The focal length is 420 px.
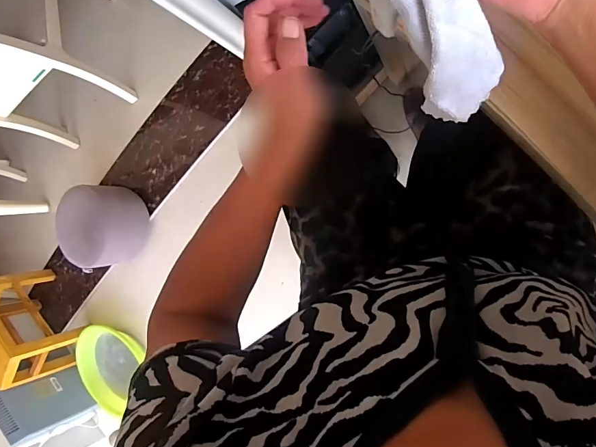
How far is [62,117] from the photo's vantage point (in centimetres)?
153.3

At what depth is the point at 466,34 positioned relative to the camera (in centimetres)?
21.0

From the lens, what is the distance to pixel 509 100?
339mm

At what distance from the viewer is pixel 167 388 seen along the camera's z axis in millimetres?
279

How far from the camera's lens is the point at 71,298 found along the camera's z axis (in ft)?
5.189

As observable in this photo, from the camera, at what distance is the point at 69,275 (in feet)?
5.187

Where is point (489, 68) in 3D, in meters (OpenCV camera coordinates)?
(0.128, -0.099, 0.244)

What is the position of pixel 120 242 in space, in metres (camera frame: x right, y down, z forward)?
(-0.557, 0.076, 1.255)

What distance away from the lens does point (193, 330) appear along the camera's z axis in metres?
0.415

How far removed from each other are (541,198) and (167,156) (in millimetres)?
1174

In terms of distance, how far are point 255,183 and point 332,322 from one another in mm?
140

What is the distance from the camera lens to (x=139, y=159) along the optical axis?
1.393 metres

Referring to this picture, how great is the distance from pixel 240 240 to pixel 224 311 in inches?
3.19

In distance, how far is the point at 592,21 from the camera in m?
0.178

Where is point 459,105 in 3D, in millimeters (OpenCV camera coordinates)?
(114, -81, 273)
